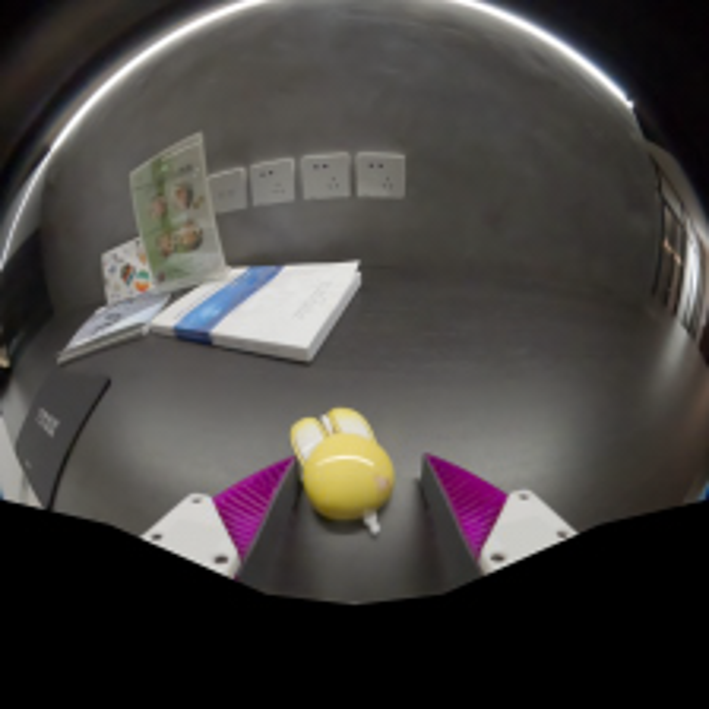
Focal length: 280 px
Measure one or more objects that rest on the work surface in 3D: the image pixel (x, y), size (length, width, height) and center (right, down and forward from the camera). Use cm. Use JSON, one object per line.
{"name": "yellow computer mouse", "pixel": [346, 470], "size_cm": [8.7, 5.6, 5.0], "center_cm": [-0.8, 7.5, 17.3]}

